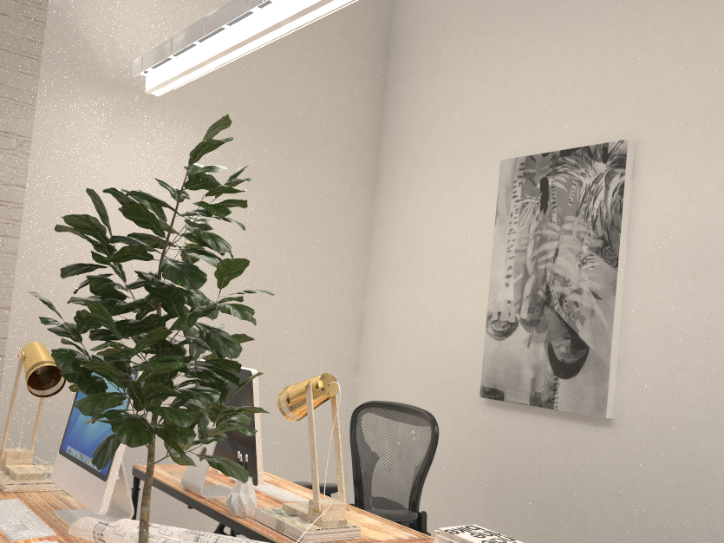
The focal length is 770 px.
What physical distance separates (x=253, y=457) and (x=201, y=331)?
1.35 metres

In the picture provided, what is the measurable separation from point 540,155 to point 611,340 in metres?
0.97

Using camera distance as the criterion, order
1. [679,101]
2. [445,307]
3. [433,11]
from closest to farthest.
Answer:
[679,101] < [445,307] < [433,11]

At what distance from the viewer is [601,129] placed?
11.3 ft

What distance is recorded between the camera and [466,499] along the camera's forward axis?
3789 millimetres

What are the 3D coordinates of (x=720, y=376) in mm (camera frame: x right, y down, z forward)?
(1346, 392, 2850)

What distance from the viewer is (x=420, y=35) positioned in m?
4.58

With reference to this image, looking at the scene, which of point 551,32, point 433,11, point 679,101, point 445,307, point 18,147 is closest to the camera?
point 679,101

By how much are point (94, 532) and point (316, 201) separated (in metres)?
2.69

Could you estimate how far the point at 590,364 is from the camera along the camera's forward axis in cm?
326

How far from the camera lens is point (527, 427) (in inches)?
140

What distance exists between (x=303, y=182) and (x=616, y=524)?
246cm

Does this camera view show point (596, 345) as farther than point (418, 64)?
No

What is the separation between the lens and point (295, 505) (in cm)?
255

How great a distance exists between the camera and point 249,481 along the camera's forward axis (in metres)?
2.57

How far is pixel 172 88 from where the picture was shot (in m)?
3.43

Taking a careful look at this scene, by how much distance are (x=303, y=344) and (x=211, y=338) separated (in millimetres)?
2942

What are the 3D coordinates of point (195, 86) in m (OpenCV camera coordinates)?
(-0.86, -0.96, 4.04)

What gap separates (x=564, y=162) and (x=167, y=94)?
6.57 feet

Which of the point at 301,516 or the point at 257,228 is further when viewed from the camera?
the point at 257,228

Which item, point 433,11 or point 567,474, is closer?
point 567,474

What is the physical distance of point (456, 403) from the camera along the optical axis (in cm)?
393

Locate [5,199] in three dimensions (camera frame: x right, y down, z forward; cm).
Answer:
(-160, -32, 348)
